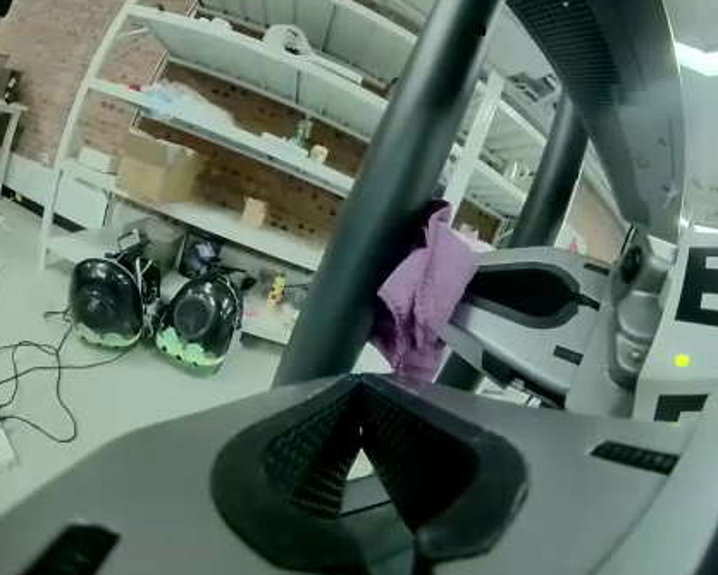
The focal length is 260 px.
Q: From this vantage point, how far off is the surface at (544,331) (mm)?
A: approx. 113 mm
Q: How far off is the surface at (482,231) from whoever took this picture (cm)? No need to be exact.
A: approx. 214 cm
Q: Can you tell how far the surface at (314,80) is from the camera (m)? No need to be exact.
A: approx. 0.99 m
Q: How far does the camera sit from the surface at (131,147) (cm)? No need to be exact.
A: approx. 72 cm
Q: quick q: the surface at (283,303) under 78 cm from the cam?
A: no
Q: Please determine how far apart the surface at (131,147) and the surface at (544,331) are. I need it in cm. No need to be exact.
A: approx. 127 cm
